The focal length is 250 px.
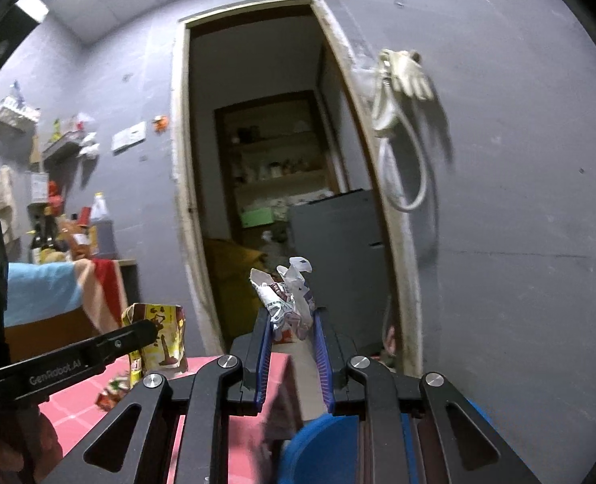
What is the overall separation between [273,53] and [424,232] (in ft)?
5.401

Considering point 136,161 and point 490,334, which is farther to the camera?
point 136,161

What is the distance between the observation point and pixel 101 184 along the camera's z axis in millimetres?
751

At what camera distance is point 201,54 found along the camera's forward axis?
1260mm

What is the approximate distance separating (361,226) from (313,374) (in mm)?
786

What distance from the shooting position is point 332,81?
151.5 cm

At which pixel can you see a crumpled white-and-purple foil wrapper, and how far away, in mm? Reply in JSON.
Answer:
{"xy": [287, 300], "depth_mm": 119}

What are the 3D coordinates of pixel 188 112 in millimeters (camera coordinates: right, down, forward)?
(-440, -534, 832)

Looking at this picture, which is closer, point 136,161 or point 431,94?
point 431,94

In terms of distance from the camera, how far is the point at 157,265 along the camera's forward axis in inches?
29.78

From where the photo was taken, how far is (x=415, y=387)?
0.065m

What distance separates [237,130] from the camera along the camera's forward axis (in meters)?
2.058

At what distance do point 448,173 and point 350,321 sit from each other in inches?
31.83

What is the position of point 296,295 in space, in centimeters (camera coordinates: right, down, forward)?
(-0.1, 2.7, 12.6)

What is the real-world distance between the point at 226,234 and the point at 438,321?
5.431 feet

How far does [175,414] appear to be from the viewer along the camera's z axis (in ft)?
0.192

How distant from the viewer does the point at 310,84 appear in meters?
1.947

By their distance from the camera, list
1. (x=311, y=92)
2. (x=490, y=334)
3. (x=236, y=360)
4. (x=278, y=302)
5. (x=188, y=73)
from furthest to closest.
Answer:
(x=311, y=92) > (x=188, y=73) > (x=490, y=334) > (x=278, y=302) > (x=236, y=360)
